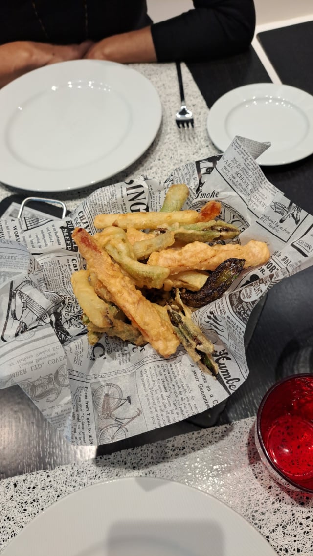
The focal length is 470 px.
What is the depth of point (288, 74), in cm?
95.0
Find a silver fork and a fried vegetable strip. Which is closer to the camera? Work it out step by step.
Silver fork: at (184, 111), depth ~ 88.6 cm
Fried vegetable strip: at (127, 295), depth ~ 53.2 cm
Depths: 53.2 < 88.6
Closer: fried vegetable strip
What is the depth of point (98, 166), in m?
0.786
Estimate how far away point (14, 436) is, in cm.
59.7
